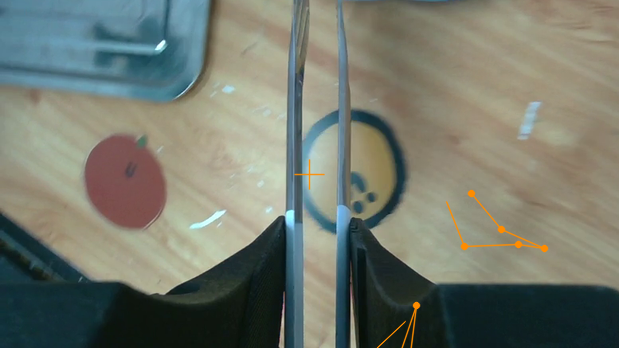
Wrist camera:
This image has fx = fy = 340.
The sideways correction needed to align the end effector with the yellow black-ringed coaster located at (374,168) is 3.5 cm to the right.
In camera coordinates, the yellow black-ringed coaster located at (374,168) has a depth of 24.8 cm.
